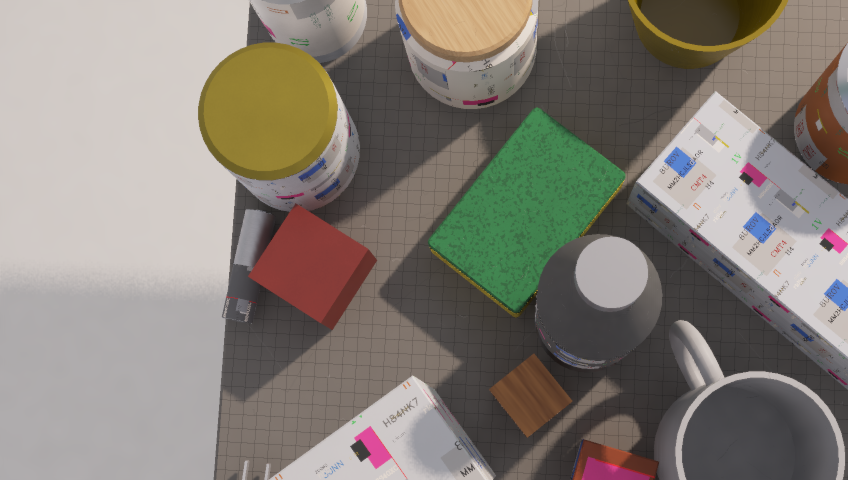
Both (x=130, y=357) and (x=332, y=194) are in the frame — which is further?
(x=130, y=357)

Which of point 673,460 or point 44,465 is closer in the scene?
point 673,460

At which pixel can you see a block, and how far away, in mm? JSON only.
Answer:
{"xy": [530, 395], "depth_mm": 762}

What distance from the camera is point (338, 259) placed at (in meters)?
0.778

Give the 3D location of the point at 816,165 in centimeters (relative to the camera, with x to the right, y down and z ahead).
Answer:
(22.4, -4.3, 80.1)

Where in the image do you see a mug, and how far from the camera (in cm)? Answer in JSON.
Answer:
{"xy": [743, 423], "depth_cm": 79.4}

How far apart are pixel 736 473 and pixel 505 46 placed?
0.900 feet

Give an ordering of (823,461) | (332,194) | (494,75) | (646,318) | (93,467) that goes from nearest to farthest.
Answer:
(646,318) → (823,461) → (494,75) → (332,194) → (93,467)

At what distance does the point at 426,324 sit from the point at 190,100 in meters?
1.010

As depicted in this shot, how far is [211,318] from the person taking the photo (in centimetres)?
171.6

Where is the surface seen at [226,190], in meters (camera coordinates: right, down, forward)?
(-0.245, -0.061, 1.738)

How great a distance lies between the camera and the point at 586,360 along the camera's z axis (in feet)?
2.295

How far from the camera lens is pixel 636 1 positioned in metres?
0.807

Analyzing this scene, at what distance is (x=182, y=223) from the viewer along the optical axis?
68.33 inches

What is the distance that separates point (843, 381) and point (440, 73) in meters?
0.283

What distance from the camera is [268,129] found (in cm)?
72.8

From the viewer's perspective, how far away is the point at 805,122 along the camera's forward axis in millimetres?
783

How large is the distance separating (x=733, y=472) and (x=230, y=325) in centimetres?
30.2

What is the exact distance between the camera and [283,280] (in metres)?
0.778
